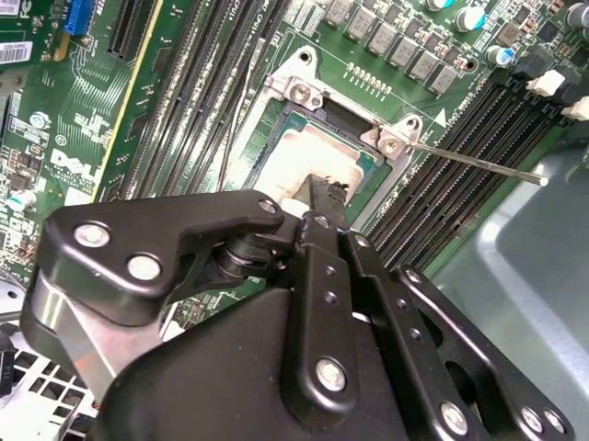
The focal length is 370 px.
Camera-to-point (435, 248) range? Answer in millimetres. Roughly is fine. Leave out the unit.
193
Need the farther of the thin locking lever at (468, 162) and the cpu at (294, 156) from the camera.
cpu
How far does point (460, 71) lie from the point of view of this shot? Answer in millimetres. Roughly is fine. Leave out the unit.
153
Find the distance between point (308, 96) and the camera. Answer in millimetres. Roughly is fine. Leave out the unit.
154
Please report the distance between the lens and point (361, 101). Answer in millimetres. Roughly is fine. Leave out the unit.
160
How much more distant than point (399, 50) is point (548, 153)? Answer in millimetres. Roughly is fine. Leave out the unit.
26
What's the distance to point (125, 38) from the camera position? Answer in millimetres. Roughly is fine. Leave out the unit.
141
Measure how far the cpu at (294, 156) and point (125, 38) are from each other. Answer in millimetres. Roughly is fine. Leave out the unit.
82
